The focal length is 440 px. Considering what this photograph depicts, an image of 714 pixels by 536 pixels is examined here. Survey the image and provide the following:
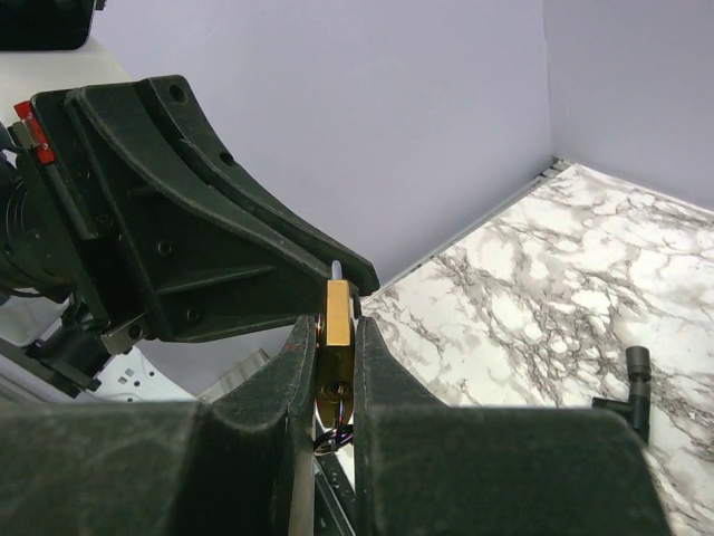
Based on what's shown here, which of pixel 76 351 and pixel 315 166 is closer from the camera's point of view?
pixel 76 351

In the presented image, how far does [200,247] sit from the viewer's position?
168mm

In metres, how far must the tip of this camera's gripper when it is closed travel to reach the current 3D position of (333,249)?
0.033

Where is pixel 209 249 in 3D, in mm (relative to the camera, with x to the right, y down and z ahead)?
(-57, -8, 167)

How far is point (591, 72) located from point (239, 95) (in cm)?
60.4

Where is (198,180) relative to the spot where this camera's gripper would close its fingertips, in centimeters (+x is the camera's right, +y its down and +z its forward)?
(-5.4, -5.3, 1.2)

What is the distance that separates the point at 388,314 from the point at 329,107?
0.364 m

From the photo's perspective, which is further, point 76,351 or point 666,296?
point 666,296

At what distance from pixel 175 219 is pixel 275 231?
3.9 cm

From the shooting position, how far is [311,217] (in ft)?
2.430

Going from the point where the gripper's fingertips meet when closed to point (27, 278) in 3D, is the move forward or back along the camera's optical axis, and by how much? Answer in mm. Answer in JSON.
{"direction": "forward", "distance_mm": 48}

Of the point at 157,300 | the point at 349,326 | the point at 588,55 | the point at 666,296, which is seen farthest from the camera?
the point at 588,55

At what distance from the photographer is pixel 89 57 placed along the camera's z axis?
0.173 meters

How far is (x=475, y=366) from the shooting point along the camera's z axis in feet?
2.175

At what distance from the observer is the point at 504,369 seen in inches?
25.44

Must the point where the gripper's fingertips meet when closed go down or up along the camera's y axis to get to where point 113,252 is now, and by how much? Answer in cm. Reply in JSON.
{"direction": "up", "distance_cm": 2.6}

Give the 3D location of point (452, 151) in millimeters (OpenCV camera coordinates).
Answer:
(173, -222, 817)

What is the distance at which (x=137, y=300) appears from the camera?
0.573 feet

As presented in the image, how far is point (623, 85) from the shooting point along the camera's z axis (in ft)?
2.380

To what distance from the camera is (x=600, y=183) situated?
2.754 ft

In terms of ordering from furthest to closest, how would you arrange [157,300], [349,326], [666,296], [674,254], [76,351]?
1. [674,254]
2. [666,296]
3. [76,351]
4. [157,300]
5. [349,326]

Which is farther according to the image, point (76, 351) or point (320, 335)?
point (76, 351)

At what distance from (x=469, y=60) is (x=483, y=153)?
0.598 ft

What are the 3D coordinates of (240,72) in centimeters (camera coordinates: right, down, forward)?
(-15.8, -26.3, 57.7)

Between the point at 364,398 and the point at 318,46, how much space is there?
2.065 feet

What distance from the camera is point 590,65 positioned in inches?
29.65

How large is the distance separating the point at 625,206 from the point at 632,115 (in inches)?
6.09
